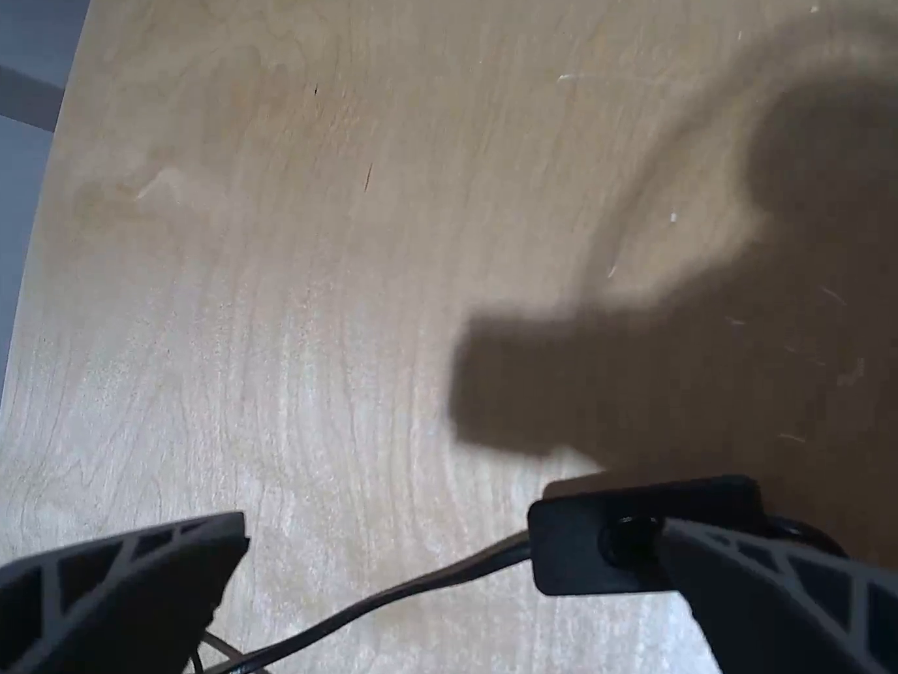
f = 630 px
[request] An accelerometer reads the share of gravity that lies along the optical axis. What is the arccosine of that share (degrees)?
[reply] About 32 degrees.
